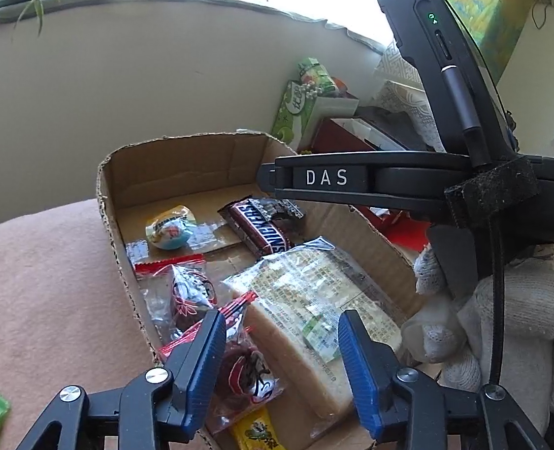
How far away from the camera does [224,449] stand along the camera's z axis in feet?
0.440

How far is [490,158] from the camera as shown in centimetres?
7.9

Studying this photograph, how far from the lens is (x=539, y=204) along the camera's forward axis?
0.228 ft

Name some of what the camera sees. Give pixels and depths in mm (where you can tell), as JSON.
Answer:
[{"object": "shallow cardboard box", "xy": [169, 169], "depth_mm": 264}, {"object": "round yellow-blue snack", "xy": [170, 228], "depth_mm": 221}, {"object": "yellow candy", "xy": [259, 449], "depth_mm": 130}, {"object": "wrapped bread slab", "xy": [313, 306], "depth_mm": 182}, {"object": "pink cloth", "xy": [16, 306]}]

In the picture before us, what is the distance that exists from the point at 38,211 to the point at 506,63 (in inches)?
99.13

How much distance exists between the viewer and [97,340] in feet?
0.546

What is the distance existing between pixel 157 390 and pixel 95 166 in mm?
680

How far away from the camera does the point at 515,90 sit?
4.729ft

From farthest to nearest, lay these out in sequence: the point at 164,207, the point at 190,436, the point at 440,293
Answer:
1. the point at 164,207
2. the point at 440,293
3. the point at 190,436

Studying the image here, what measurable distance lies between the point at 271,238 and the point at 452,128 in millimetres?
171

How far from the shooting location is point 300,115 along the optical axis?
2.549 feet

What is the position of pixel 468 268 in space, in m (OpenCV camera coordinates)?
(0.079, 0.017, 0.107)

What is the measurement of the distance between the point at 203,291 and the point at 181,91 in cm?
58.5

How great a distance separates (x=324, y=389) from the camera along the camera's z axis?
14.9 centimetres

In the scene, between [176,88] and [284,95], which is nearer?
[176,88]

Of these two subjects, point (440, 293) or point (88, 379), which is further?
point (88, 379)

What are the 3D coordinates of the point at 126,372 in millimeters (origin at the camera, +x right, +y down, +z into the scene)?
(-96, 92, 158)

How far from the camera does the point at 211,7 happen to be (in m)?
0.512
